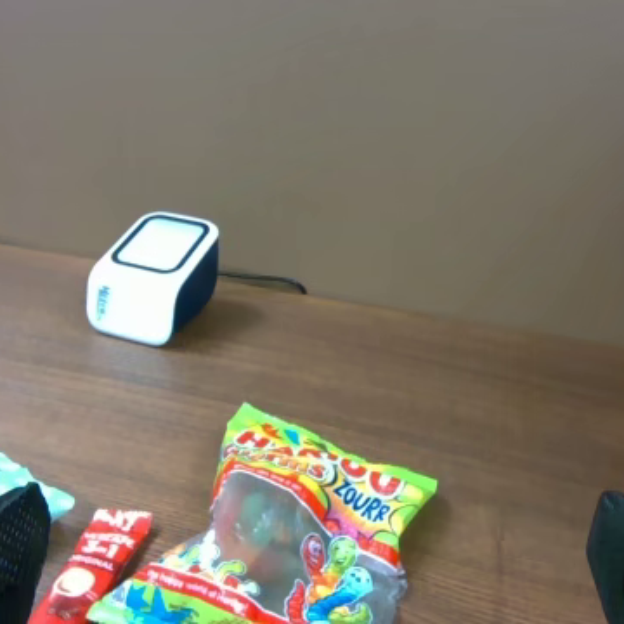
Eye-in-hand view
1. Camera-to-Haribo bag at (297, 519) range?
295 mm.
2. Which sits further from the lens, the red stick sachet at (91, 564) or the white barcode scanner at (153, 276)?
The white barcode scanner.
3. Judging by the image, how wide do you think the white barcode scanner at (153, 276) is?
109 mm.
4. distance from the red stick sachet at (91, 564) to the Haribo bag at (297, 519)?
106 mm.
